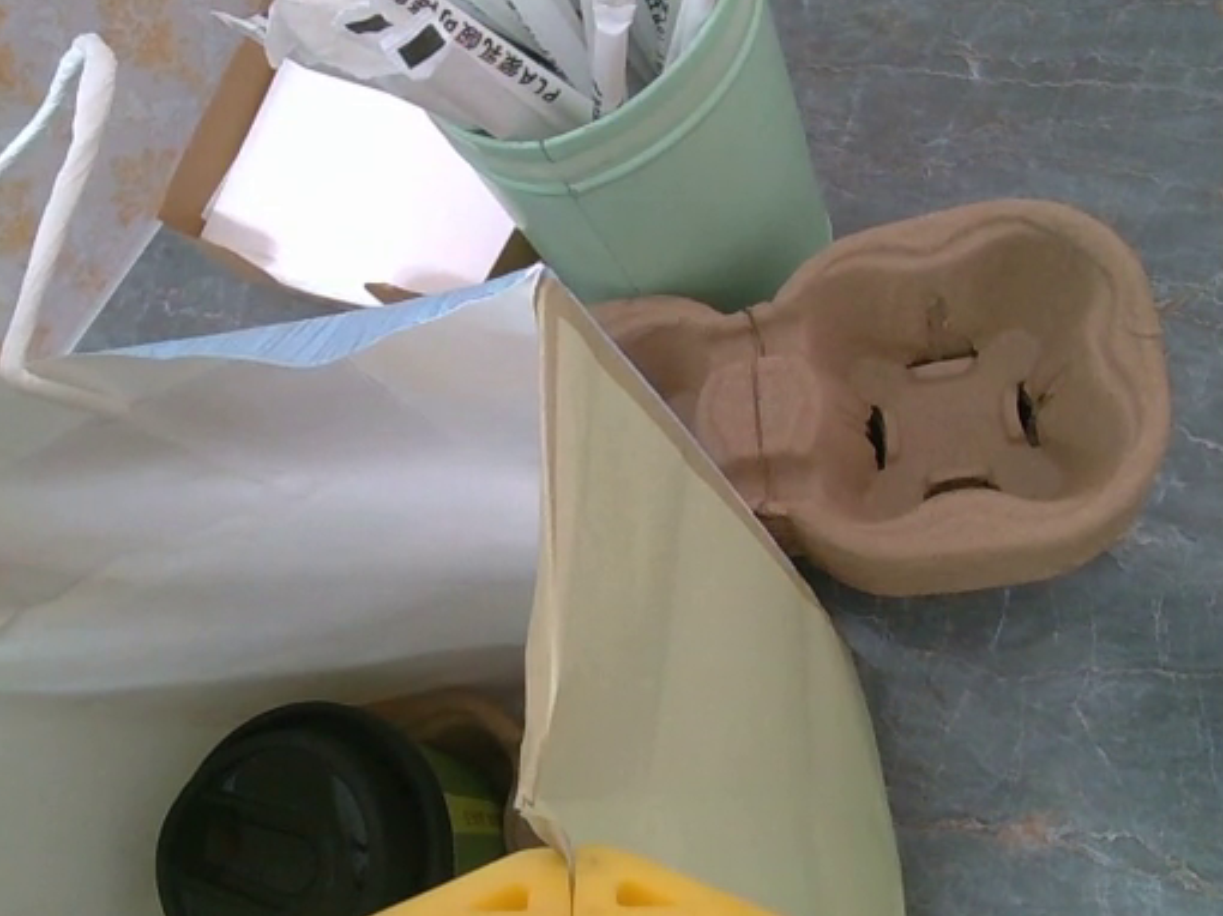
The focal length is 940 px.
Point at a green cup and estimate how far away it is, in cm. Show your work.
Location: (687, 193)
Opposite edges: (532, 245), (798, 112)
Size in pixels = sqrt((798 - 532)^2 + (245 - 112)^2) = 297 px
Physical size ≈ 9.6 cm
Distance from the camera = focal length * physical size / size in pixels = 940 * 9.6 / 297 = 30.4 cm
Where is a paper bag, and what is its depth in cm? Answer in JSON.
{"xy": [303, 521], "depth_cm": 19.0}
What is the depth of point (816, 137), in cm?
39.6
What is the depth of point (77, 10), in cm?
53.1
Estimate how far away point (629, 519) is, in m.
0.116
